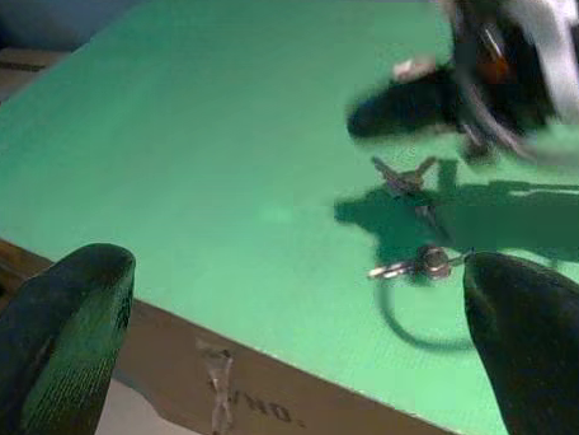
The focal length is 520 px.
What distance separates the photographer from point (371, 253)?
0.348 m

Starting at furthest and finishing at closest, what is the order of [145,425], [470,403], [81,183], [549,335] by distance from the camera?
[145,425] → [81,183] → [470,403] → [549,335]

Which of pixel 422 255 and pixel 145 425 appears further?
pixel 145 425

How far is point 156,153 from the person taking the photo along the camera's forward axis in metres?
0.462

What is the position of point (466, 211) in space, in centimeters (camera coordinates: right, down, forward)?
(12.1, -0.3, 35.9)

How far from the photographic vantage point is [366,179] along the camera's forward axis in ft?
1.304

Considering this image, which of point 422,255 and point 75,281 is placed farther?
point 422,255

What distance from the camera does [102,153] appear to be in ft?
1.555

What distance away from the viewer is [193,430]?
32.62 inches

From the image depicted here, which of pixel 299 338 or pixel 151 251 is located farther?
pixel 151 251

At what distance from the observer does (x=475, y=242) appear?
341 mm

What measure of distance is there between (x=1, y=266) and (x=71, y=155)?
20.36 inches

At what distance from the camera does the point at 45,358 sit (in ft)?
0.201

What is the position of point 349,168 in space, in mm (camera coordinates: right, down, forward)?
(48, -37, 409)

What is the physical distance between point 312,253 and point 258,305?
5.4 centimetres

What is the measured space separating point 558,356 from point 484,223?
0.292 metres

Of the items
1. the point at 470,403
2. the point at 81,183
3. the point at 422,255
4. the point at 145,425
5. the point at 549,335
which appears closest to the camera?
the point at 549,335

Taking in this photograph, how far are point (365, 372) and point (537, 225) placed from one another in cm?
15.2

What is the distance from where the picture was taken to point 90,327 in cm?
7.5

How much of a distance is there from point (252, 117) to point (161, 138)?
0.086 metres

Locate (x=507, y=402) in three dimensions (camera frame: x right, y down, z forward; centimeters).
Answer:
(3.7, 3.1, 8.8)

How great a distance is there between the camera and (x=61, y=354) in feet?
0.214

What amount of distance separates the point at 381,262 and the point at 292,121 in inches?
7.00
